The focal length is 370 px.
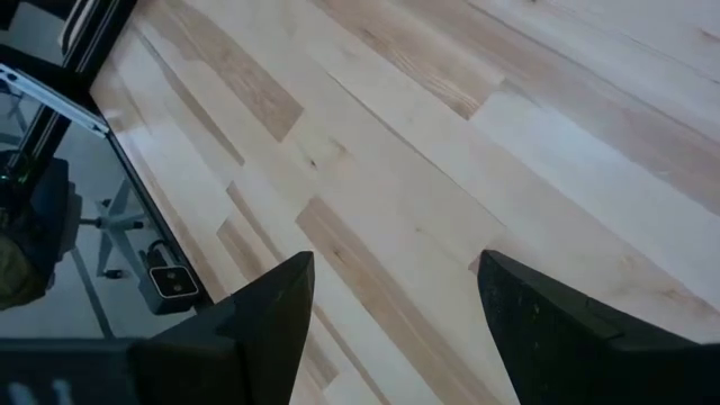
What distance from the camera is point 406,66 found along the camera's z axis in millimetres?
336

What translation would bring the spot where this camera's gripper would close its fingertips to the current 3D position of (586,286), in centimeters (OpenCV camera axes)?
(14.1, 3.6, 14.0)

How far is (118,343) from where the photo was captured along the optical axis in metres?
0.036

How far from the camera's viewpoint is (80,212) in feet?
5.712

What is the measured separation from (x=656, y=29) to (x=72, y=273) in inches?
121.68

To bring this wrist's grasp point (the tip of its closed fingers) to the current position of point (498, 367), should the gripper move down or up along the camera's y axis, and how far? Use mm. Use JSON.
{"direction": "down", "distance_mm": 100}

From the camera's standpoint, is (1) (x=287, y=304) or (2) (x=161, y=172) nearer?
(1) (x=287, y=304)

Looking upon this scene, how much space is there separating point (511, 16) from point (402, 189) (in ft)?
0.546

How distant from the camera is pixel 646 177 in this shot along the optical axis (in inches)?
9.44

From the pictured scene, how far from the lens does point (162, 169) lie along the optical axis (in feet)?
1.639

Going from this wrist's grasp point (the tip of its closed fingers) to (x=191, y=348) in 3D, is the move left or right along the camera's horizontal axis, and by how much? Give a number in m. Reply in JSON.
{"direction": "left", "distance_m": 0.033}

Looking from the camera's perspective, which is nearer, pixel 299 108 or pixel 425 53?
pixel 425 53

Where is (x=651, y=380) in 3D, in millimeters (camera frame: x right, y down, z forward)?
(39, 24, 50)

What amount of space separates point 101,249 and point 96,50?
206.4 centimetres

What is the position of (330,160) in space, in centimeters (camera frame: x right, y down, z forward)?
(-3.5, -4.5, 36.5)

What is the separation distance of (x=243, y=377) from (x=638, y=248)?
10.44 inches

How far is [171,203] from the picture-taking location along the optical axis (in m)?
0.480

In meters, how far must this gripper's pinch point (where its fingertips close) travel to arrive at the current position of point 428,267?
0.202

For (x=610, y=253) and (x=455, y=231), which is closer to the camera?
(x=610, y=253)

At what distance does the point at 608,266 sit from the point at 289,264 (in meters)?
0.237

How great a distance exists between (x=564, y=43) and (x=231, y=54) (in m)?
0.374

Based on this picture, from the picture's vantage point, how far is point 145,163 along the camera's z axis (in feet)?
1.707

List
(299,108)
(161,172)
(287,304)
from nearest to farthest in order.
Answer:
(287,304), (299,108), (161,172)

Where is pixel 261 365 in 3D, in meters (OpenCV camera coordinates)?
(-0.020, 0.030, 0.070)

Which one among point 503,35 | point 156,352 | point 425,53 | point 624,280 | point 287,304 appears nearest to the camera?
point 156,352

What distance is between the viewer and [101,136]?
586 millimetres

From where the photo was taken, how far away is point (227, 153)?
1.441 ft
